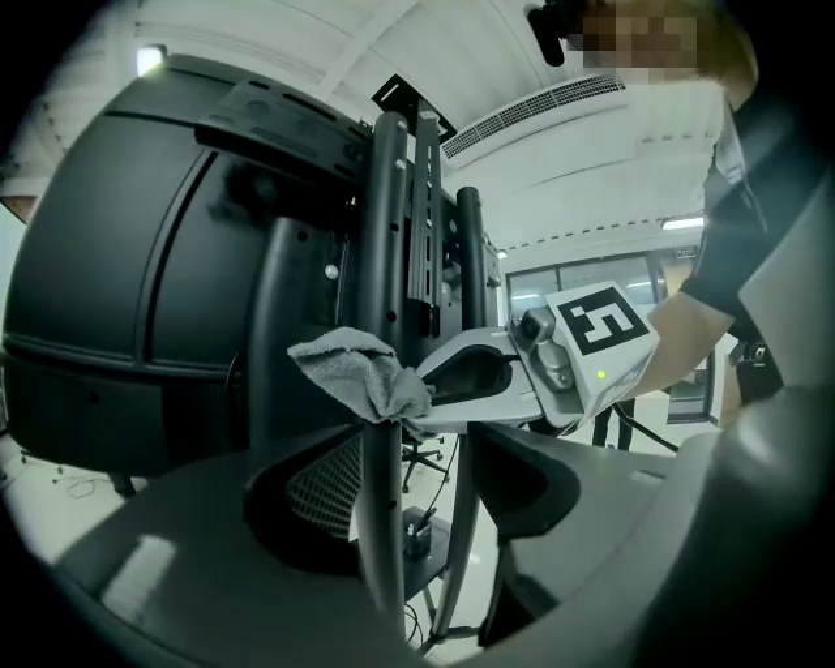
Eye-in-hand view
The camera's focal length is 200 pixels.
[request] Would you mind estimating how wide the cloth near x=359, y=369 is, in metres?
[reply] about 0.050 m
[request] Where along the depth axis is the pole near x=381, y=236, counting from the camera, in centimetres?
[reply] about 17.8 cm
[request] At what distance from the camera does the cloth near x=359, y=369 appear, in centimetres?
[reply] about 11.8 cm
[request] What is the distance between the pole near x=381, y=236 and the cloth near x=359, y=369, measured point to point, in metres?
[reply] about 0.129 m
